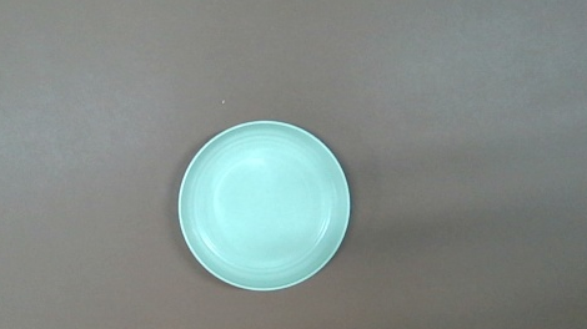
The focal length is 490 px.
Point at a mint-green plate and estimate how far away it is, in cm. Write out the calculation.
Position in the image: (265, 193)
Endpoints: (179, 205), (349, 205)
Size in the image = 349 - 179 = 170 px
Actual size ≈ 18.1 cm
Depth = focal length × actual size / size in the image = 490 × 18.1 / 170 = 52.2 cm
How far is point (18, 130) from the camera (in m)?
0.526
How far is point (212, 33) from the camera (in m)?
0.503
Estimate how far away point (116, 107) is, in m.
0.519
